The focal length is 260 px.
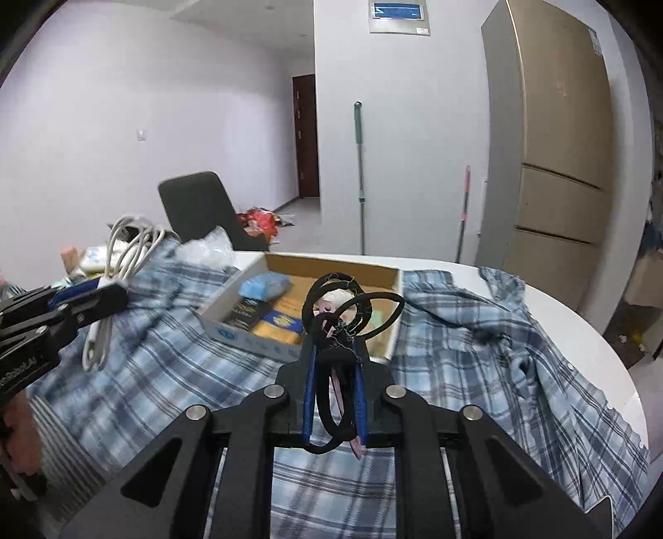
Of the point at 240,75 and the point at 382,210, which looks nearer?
the point at 382,210

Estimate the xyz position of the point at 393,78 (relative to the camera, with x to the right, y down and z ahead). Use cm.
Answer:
(33.4, -104.3, 101.0)

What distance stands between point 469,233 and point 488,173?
0.373 m

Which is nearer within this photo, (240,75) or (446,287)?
(446,287)

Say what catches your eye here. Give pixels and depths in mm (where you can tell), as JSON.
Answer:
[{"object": "rumpled plaid shirt", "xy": [477, 332], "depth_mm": 288}, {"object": "dark chair", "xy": [199, 207], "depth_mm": 947}, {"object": "tall gold refrigerator", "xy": [551, 137]}, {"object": "white table", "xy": [587, 345]}, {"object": "mop", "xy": [359, 174], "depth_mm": 1318}]

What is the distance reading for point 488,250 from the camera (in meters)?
1.128

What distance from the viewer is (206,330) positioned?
309mm

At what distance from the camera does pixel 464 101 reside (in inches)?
37.80

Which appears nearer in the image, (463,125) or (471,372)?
(471,372)

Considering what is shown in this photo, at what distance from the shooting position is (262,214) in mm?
2480

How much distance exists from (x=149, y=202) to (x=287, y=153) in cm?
264.6

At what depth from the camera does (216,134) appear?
6.824 ft

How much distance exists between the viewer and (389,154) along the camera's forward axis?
1231 millimetres

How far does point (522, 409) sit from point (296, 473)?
21.9cm

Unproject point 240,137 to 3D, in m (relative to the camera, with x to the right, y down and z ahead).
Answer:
(-1.026, -1.582, 2.453)

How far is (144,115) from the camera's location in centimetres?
121.0

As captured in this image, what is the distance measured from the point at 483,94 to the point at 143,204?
7.542 ft

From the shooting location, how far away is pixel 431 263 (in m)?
0.500
